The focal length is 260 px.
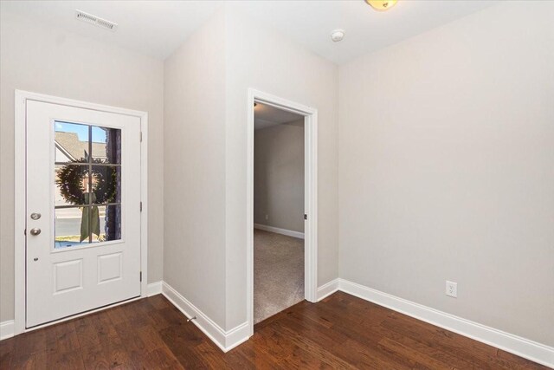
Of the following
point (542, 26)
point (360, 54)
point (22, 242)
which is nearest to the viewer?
point (542, 26)

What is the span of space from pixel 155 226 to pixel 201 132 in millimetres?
1392

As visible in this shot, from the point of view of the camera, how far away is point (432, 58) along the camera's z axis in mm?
2445

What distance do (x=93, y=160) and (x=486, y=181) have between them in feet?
12.1

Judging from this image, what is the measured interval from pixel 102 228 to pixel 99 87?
147 centimetres

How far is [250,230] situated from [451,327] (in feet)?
6.66

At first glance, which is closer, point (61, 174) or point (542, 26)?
point (542, 26)

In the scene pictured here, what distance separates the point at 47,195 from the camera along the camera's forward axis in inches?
93.0

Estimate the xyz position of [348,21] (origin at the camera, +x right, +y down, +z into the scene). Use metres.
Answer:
(0.65, -1.49, 2.33)

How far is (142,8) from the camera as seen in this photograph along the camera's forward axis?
84.7 inches

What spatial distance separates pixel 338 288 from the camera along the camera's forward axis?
10.4ft

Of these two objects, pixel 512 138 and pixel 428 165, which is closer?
pixel 512 138

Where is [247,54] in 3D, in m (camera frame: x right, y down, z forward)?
(-0.26, -1.13, 2.21)

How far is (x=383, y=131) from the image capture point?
2.79m

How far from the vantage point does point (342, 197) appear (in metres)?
3.17

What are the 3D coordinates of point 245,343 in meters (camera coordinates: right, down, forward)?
(-0.26, 1.33, 2.14)

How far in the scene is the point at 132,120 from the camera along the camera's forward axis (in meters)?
2.86

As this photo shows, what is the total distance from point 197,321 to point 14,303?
5.13ft

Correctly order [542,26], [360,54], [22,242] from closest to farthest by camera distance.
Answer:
[542,26] < [22,242] < [360,54]

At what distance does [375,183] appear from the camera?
9.39ft

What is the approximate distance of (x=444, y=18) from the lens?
2.28 metres

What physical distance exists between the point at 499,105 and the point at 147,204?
3.55m
